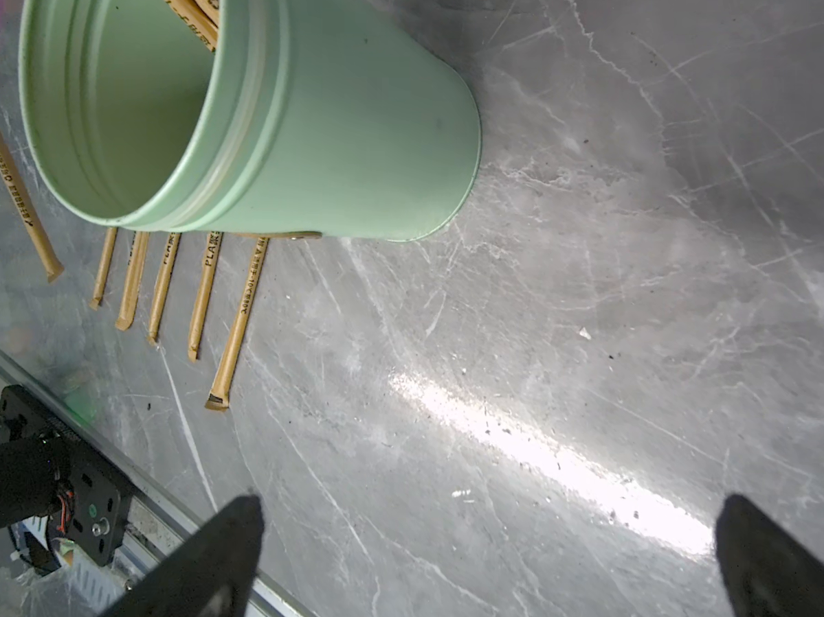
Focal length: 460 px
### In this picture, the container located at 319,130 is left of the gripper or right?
Left

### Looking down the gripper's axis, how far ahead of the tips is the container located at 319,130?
89 millimeters

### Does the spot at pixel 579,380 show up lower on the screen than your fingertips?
No

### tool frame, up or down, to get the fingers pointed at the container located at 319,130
Up

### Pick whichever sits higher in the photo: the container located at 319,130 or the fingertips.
The container located at 319,130

